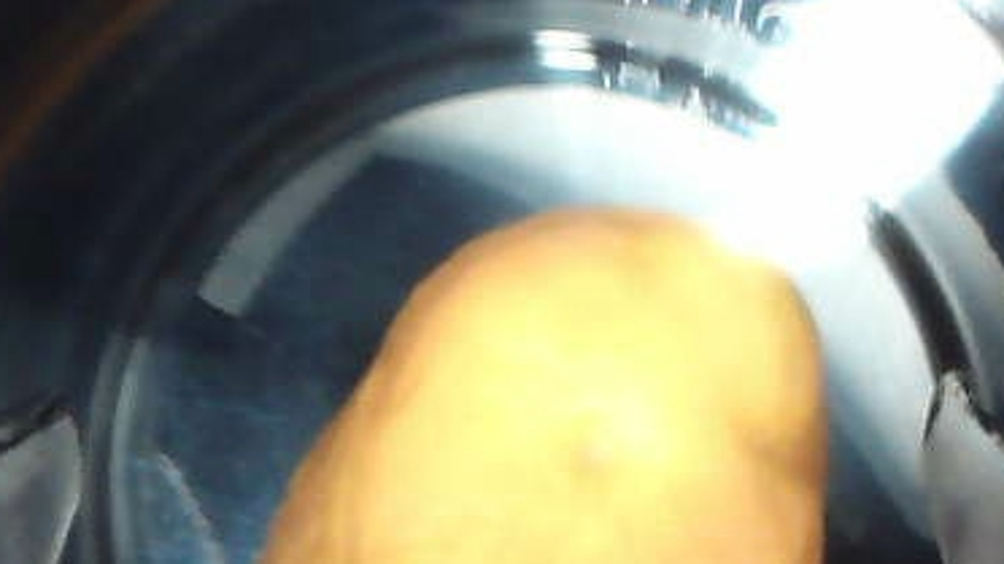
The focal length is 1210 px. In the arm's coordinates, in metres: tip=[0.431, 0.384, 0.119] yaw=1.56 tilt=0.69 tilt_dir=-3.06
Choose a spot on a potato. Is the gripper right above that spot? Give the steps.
Potato: pixel (551, 530)
Where the gripper would land: (503, 422)
Error right in the picture: about 0.006 m
Error up in the picture: about -0.011 m
Picture right, in the arm's axes = (cos(yaw), sin(yaw)) = (cos(1.56), sin(1.56)) = (0.011, 1.000)
Picture up, in the arm's axes = (-sin(yaw), cos(yaw)) = (-1.000, 0.011)
Move = error right * picture right + error up * picture up = 0.006 * (0.011, 1.000) + (-0.011) * (-1.000, 0.011) = (0.011, 0.006) m
Target = tip + move = (0.431, 0.384) + (0.011, 0.006) = (0.442, 0.390) m
Length of the move = sqrt(0.011^2 + 0.006^2) = 0.013 m
Lined up (within 0.02 m)? 0.013 < 0.02, so yes
